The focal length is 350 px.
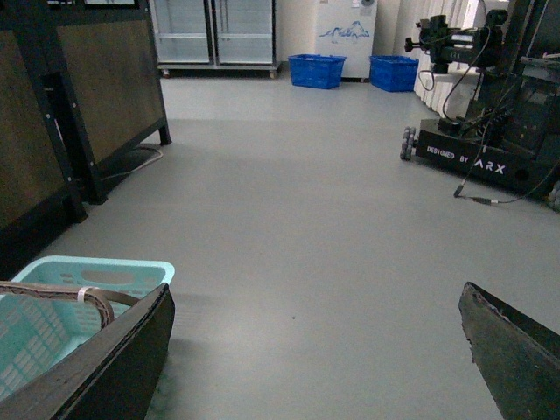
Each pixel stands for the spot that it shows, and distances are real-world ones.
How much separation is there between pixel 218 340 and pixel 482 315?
0.725 m

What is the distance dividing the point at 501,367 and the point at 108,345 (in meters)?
0.089

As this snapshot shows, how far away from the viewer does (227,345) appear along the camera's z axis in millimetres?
732

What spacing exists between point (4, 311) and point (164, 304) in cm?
64.6

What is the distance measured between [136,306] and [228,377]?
0.652 meters

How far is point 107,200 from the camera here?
129.8cm

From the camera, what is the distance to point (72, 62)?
3.528 ft

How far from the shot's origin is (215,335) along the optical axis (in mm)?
756

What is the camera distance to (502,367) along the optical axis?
0.081 metres

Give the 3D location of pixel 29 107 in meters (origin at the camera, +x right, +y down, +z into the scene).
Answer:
(-0.669, -0.286, 0.920)

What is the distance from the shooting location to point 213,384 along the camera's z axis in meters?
0.654

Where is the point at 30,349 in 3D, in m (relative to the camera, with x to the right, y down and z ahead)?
(-0.445, 0.241, 0.614)

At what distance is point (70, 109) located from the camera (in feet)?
3.447

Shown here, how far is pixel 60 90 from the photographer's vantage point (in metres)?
1.022

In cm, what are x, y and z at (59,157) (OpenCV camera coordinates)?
(-64.9, -16.5, 101.3)

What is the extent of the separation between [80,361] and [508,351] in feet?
0.304

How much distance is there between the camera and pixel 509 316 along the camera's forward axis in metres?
0.084
